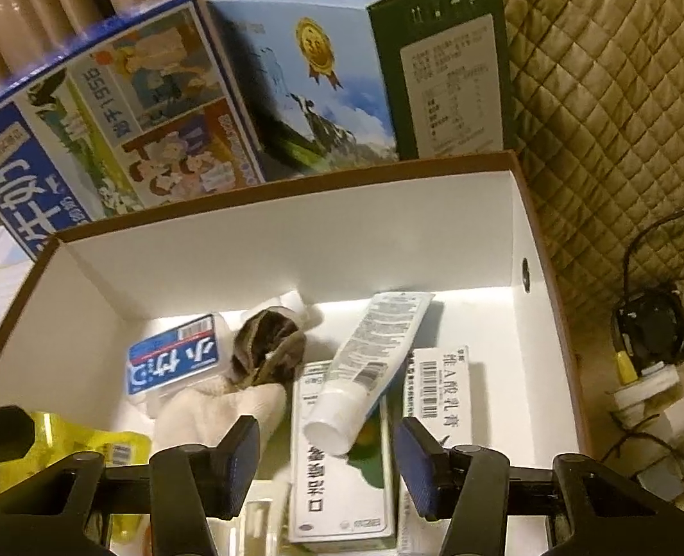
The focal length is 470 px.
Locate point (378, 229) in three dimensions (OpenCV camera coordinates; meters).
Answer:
(0.024, -0.031, 0.309)

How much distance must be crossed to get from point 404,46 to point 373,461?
0.817ft

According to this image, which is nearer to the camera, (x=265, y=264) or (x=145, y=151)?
(x=265, y=264)

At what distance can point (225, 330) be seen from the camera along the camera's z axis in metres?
0.346

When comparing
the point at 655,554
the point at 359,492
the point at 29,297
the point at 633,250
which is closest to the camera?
the point at 655,554

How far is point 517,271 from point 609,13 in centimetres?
30.4

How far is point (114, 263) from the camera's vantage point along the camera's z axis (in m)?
0.353

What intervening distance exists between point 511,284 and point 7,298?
56.8 cm

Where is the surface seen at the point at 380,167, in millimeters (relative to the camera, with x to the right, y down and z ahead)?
(22, -64, 274)

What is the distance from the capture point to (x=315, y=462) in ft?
0.835

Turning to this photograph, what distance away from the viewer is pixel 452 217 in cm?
29.6

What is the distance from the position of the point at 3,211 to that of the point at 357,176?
376 mm

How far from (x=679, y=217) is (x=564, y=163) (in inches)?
7.64

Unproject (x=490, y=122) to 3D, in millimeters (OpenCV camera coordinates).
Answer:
(120, -127, 363)

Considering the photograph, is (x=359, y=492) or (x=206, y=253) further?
(x=206, y=253)

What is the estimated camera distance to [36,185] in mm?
403

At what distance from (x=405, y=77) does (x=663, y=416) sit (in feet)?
1.336

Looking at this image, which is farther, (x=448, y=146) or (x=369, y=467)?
(x=448, y=146)

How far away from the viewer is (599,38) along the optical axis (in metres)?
0.382

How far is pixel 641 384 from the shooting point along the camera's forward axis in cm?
52.2

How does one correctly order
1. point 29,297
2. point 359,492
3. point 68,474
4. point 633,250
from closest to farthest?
point 68,474 → point 359,492 → point 29,297 → point 633,250

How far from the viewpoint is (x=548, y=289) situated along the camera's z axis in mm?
207

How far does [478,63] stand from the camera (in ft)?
1.054
